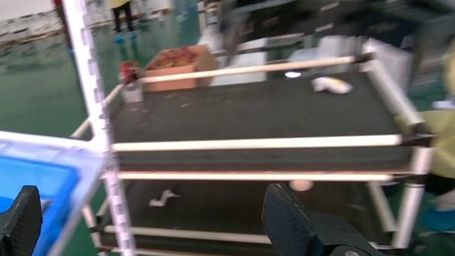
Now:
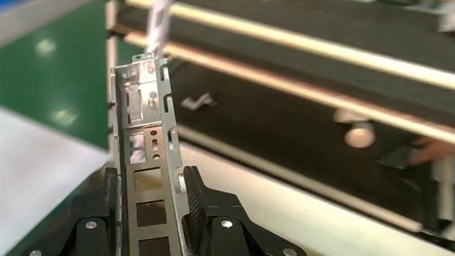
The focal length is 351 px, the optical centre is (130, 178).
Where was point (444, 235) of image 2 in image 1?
[394, 245]
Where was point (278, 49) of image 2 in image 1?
[206, 151]
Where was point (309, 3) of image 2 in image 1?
[217, 97]
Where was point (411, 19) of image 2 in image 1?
[295, 87]
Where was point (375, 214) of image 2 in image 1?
hidden
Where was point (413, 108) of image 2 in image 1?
[318, 165]
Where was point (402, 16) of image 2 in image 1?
[287, 86]
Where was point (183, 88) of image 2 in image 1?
[146, 190]
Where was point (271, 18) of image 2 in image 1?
[193, 123]
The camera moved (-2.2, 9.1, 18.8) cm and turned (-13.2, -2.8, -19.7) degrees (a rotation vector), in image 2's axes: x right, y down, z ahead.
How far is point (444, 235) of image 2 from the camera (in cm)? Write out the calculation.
Same point in image 1: (394, 245)
Lens distortion: small
Corrected for the turn = (394, 245) rotated by (13.2, 2.8, 19.7) degrees = (384, 253)
Disparity in x = 384 − 444 = -60 px
Pixels from centre = 384 − 130 = 254 px
Depth = (focal length × move right − pixels from centre × move ahead) / disparity = (351 × (-2.2) − 254 × 18.8) / (-60) = (-772.2 − 4775.2) / (-60) = -5547.4 / (-60) = 92.5 cm
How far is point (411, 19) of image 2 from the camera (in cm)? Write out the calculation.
Same point in image 1: (295, 87)
Lens distortion: small
Corrected for the turn = (295, 87) rotated by (13.2, 2.8, 19.7) degrees = (367, 65)
Disparity in y = 65 − 19 = 46 px
Pixels from centre = 65 − 178 = -113 px
Depth = (focal length × move down − pixels from centre × move ahead) / disparity = (351 × 9.1 − (-113) × 18.8) / 46 = (3194.1 − (-2124.4)) / 46 = 5318.5 / 46 = 115.6 cm
